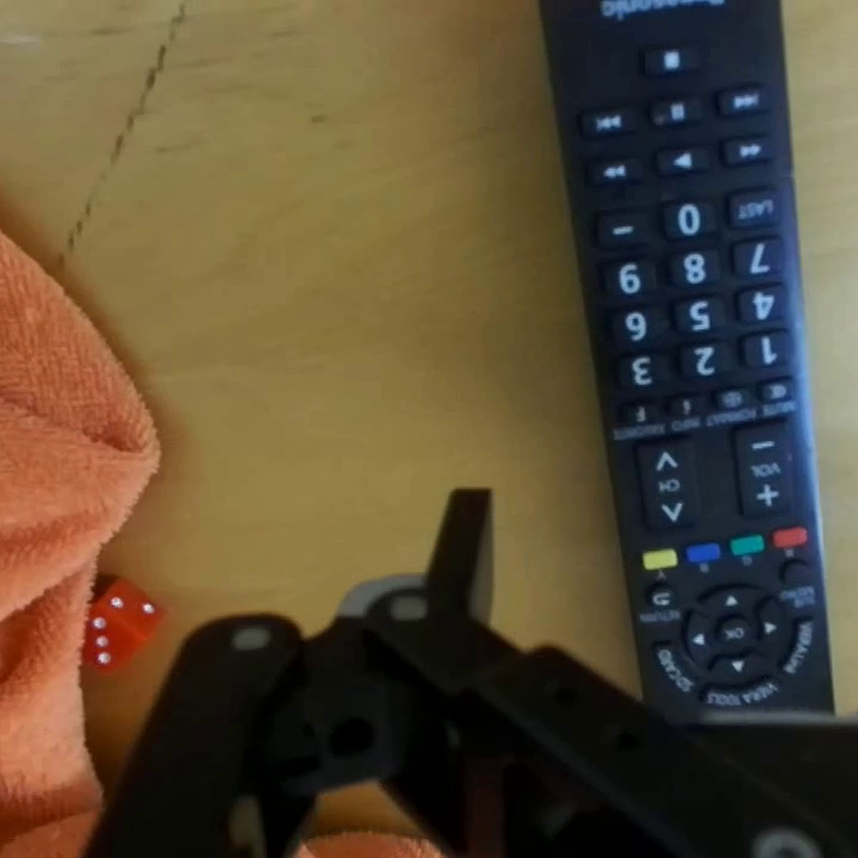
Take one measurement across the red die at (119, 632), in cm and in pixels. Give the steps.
Physical size ≈ 1.6 cm
Edges: (90, 607), (138, 649)
Apparent size = √((138 − 90)² + (649 − 607)²) = 64 px
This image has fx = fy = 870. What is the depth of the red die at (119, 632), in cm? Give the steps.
Depth = focal length × physical size ÷ apparent size = 870 × 1.6 ÷ 64 = 21.8 cm
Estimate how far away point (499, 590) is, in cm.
24.4
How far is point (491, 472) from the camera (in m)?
0.232
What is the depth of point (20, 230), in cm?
20.7
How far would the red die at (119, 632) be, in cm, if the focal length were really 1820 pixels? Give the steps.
Depth = focal length × physical size ÷ apparent size = 1820 × 1.6 ÷ 64 = 45.5 cm
